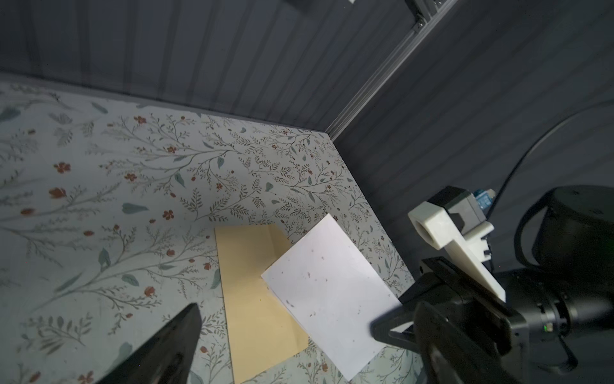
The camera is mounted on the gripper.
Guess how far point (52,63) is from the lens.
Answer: 35.4 centimeters
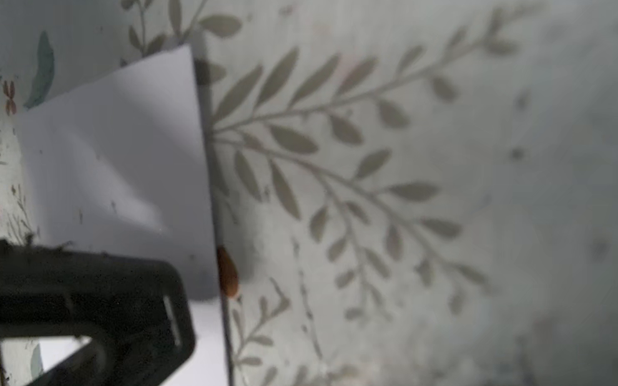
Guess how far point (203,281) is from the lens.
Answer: 8.1 centimeters
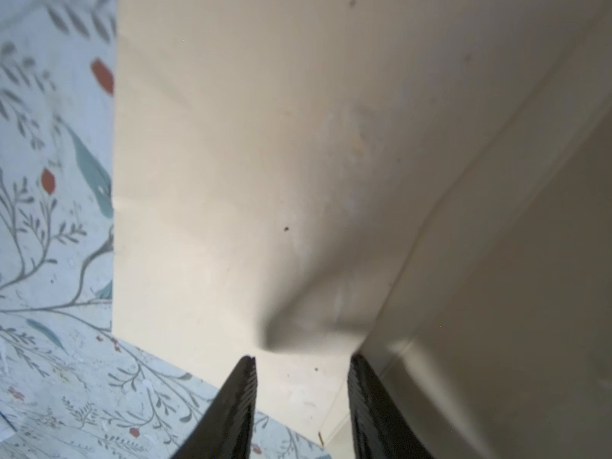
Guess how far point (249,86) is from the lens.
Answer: 6.6 centimeters
